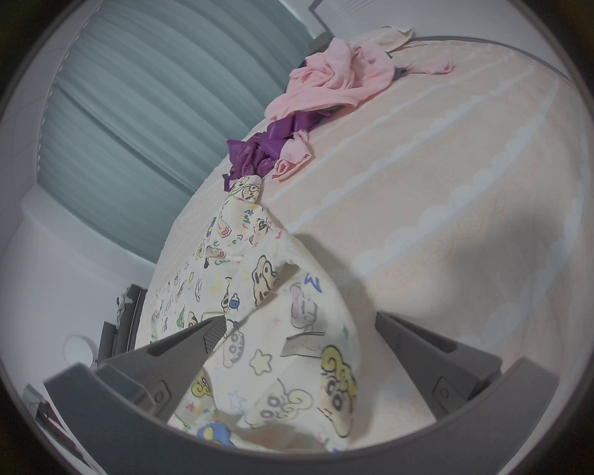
Work out how far the surface at (435, 242) is from the surface at (231, 305).
(A) 18 cm
(B) 32 cm
(A)
What's the depth of the surface at (246, 114) in this frame?
(A) 107 cm
(B) 218 cm
(C) 446 cm
(A)
Is the surface at (258, 143) less than 37 cm out from the lens?
(A) Yes
(B) No
(A)
depth of the surface at (422, 238)
(A) 9 cm
(B) 16 cm
(A)
Which of the surface at (316, 282) and the surface at (231, 305) is at the front, depth-wise?
(A) the surface at (316, 282)
(B) the surface at (231, 305)
(A)
Distance of the surface at (315, 93) from the lens?
(A) 12 cm
(B) 3 cm
(C) 22 cm
(D) 6 cm
(C)
